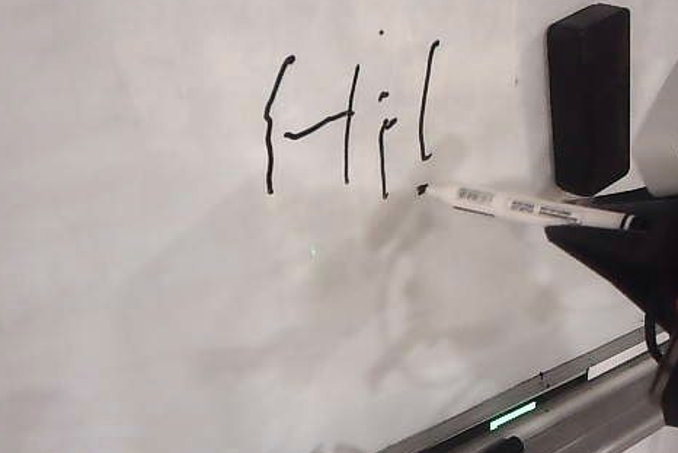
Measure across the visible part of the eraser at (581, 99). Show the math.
True span: about 5.6 cm
Endpoints: (547, 99), (629, 99)
Apparent span = 629 - 547 = 82 px
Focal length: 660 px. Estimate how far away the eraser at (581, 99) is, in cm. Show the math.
Depth = focal length * true span / apparent span = 660 * 5.6 / 82 = 45.1 cm
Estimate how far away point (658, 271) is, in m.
0.291
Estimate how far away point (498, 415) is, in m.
0.544
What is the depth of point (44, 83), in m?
0.266
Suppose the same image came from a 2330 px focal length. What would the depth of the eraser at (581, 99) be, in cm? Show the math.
Depth = focal length * true span / apparent span = 2330 * 5.6 / 82 = 159.1 cm
